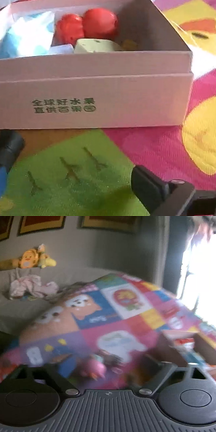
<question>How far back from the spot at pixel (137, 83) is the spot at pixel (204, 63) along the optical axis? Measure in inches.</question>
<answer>4.2 inches.</answer>
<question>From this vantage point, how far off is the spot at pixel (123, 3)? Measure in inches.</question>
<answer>12.5 inches.</answer>
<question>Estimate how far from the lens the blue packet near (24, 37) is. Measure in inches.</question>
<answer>8.3 inches.</answer>
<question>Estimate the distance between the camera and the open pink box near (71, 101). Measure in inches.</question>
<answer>7.2 inches.</answer>
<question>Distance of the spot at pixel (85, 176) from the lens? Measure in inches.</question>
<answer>6.6 inches.</answer>
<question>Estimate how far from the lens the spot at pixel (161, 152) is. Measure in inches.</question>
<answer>7.2 inches.</answer>
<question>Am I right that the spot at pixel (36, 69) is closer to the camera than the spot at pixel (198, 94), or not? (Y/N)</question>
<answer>Y.</answer>
